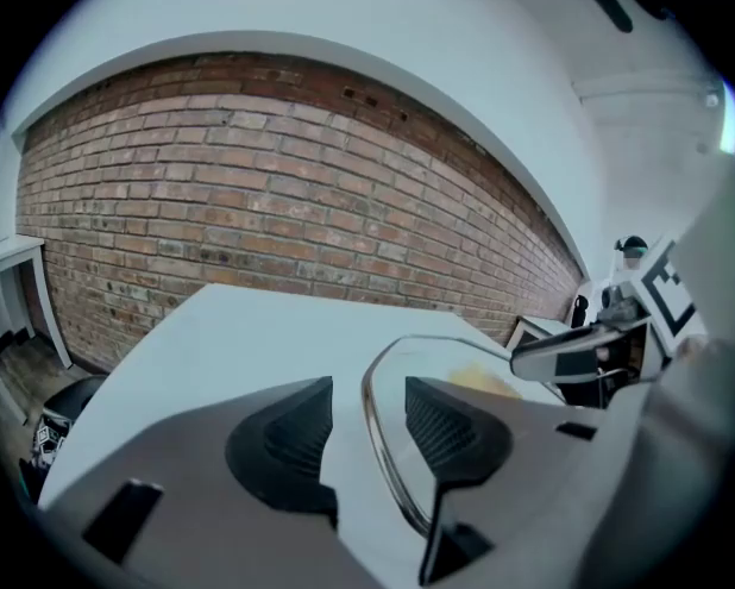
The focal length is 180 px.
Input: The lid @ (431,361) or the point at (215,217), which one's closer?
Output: the lid @ (431,361)
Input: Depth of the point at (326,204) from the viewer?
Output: about 51.2cm
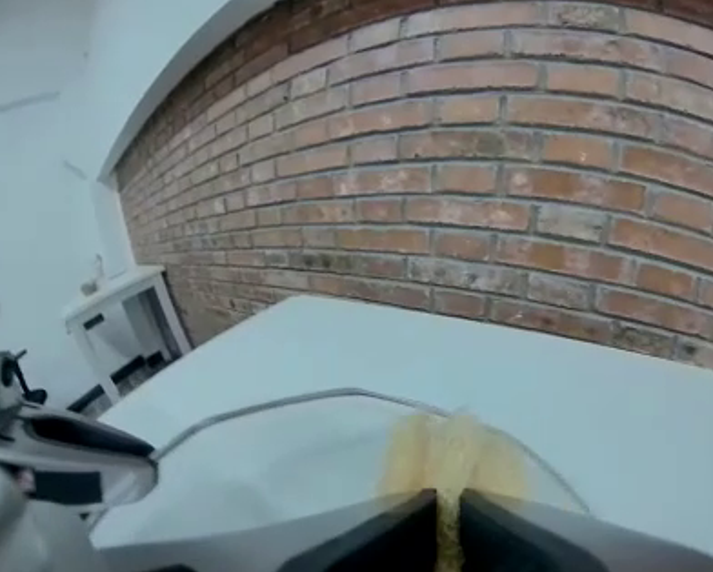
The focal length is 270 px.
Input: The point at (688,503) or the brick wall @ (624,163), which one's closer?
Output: the point at (688,503)
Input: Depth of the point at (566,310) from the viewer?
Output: about 40.1cm
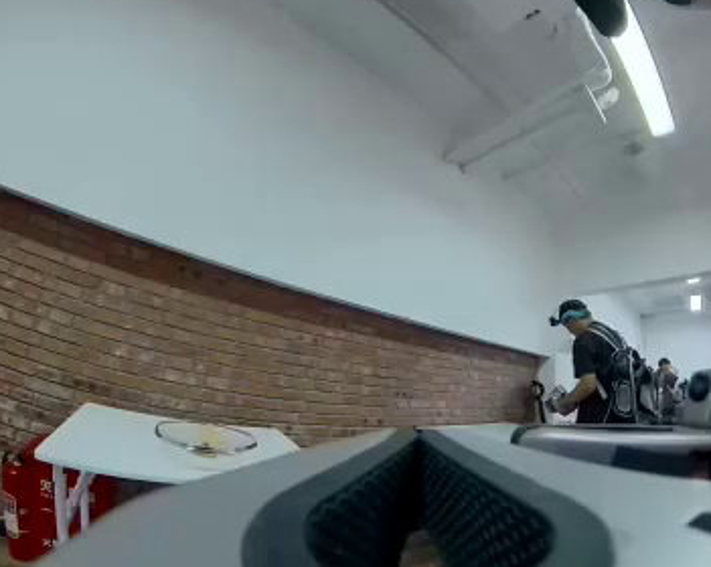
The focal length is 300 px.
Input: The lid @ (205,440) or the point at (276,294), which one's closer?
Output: the lid @ (205,440)
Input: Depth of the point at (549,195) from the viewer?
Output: about 302.1cm
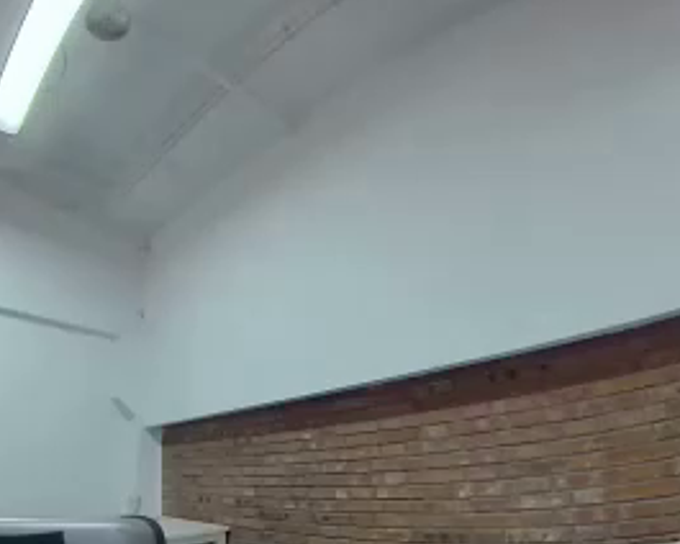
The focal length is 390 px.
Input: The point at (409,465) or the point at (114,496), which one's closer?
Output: the point at (409,465)
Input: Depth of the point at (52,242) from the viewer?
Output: about 255.9cm
